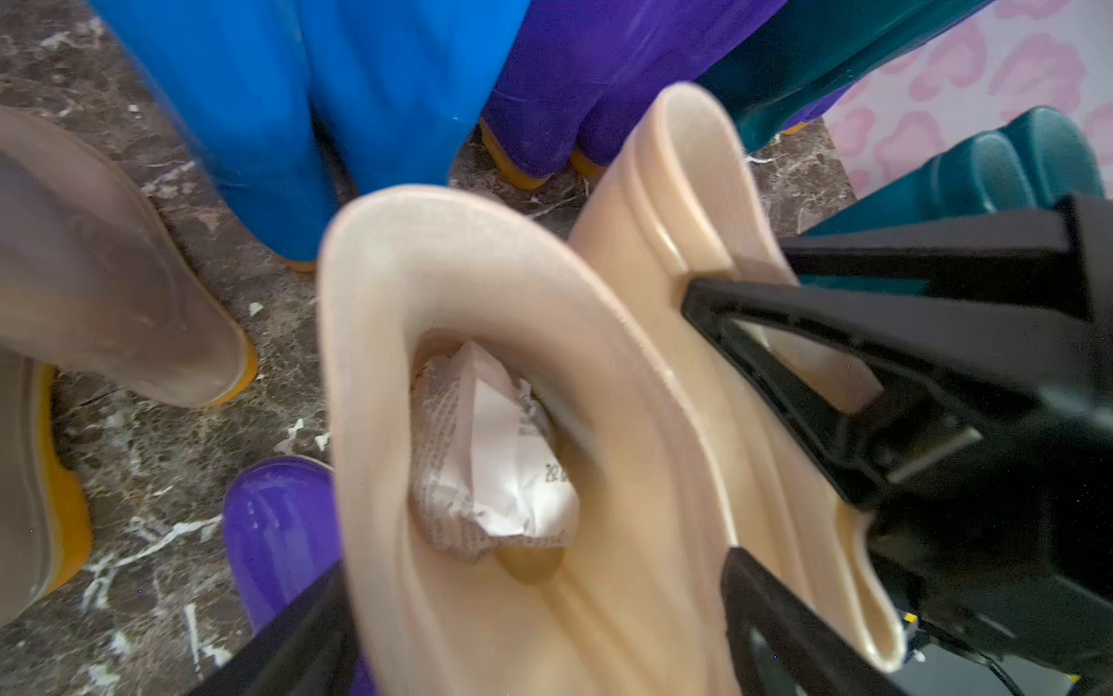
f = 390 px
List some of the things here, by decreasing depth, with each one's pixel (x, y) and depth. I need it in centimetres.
blue rubber boot: [781, 76], 31.2 cm
purple rubber boot: [280, 528], 25.5 cm
blue rubber boot: [983, 173], 15.2 cm

